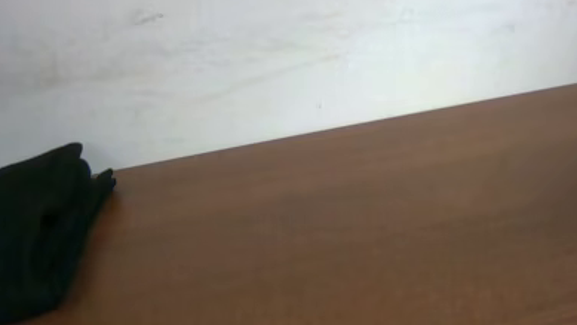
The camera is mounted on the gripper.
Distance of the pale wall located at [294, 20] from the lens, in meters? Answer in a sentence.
The estimated depth of the pale wall located at [294, 20] from the camera is 0.581m.
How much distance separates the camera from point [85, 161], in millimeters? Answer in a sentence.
Relative to the camera, point [85, 161] sits at a depth of 615mm.
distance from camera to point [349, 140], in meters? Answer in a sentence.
From the lens, point [349, 140] is about 0.606m away.
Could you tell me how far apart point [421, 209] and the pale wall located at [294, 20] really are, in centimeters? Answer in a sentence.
Between point [421, 209] and the pale wall located at [294, 20], the distance is 27.6cm.
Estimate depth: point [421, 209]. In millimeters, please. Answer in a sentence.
The estimated depth of point [421, 209] from the camera is 448mm.
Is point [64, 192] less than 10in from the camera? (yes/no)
no
